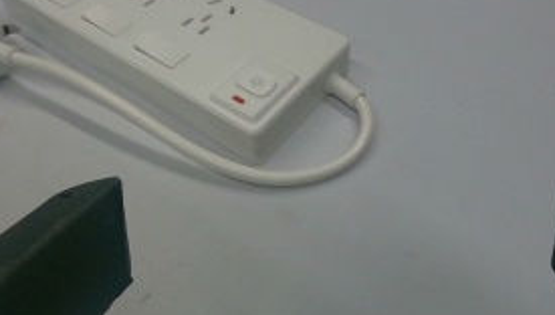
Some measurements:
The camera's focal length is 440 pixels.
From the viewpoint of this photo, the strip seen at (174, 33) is 24.6 cm away.
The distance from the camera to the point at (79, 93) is 25.4 cm.
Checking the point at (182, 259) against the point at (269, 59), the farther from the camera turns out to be the point at (269, 59).
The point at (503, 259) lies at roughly 18.7 cm from the camera.
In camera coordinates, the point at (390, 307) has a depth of 17.7 cm.
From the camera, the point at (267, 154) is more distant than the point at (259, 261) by 3.1 cm.
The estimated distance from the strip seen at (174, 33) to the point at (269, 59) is 5.7 cm.
